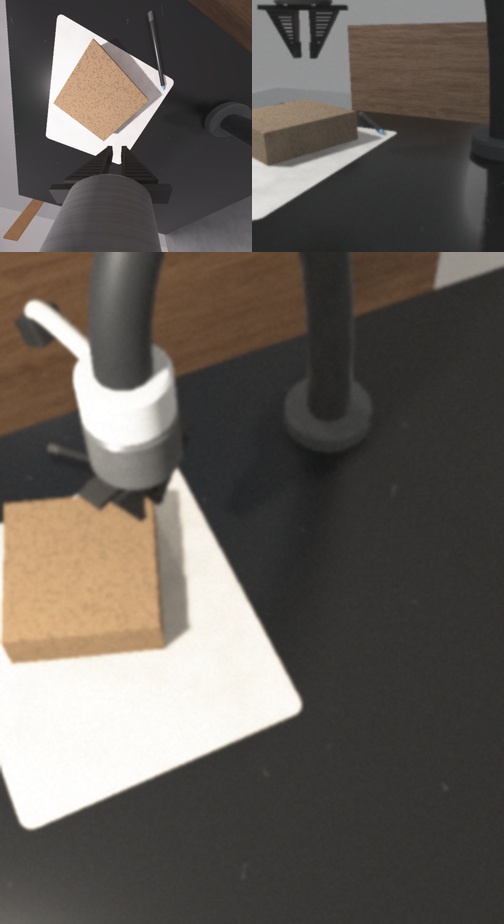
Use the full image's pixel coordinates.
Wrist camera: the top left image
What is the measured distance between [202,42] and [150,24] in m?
0.105

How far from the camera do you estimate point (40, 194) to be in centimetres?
47.4

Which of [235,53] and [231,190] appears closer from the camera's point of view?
[235,53]

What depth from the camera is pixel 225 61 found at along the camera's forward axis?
196 millimetres

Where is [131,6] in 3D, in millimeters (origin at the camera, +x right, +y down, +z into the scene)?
(10, -206, 167)

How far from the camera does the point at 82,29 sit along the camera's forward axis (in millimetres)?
184

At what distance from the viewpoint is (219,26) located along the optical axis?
1.766 feet

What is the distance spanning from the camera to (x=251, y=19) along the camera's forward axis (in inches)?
17.04

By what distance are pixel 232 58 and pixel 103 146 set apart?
37.0 centimetres

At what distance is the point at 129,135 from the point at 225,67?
264 mm

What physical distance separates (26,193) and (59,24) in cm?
70.7

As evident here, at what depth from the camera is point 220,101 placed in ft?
0.762

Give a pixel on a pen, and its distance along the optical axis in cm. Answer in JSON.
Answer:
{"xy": [156, 47], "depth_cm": 18.4}

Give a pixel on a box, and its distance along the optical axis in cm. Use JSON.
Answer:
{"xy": [99, 93], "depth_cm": 19.4}

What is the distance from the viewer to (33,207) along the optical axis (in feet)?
5.285

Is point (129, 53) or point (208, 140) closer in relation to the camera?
point (129, 53)

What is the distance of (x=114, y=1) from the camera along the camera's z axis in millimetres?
165

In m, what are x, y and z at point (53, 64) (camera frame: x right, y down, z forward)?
(-0.160, -0.136, 0.212)
